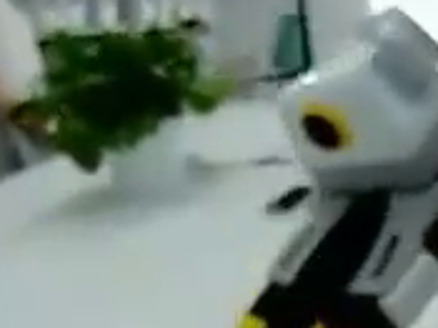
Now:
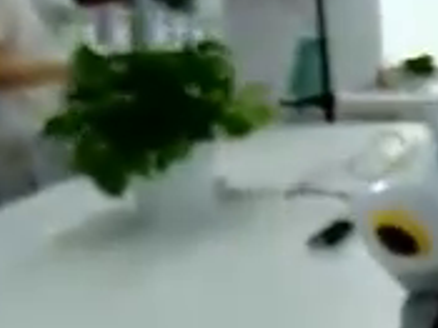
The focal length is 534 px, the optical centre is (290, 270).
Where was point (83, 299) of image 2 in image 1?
[58, 267]
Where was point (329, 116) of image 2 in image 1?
hidden
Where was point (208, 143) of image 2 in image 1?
[176, 119]
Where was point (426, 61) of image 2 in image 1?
hidden
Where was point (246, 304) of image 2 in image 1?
[202, 266]
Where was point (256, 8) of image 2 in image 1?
out of view
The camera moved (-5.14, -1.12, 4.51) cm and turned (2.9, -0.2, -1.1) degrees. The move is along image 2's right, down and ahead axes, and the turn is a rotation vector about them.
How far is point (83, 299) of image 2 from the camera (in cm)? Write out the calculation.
Match in image 1: (58, 267)
Lens distortion: too large to triangulate
Depth ≈ 59.3 cm
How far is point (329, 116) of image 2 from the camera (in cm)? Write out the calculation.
Match in image 1: hidden, so can't triangulate
Depth ≈ 215.1 cm
